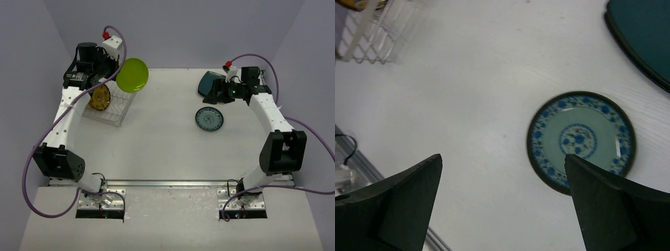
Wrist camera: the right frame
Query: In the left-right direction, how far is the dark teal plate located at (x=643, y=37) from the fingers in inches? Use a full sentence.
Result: The left/right gap between the gripper fingers and the dark teal plate located at (x=643, y=37) measures 6.8 in to the right.
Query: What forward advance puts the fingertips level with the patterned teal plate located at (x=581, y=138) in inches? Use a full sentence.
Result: The fingertips would draw level with the patterned teal plate located at (x=581, y=138) after a forward move of 4.1 in.
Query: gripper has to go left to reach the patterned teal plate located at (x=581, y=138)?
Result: no
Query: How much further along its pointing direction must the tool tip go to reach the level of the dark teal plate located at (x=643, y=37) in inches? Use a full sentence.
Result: In the gripper's forward direction, the gap from the tips to the dark teal plate located at (x=643, y=37) measures 6.5 in.
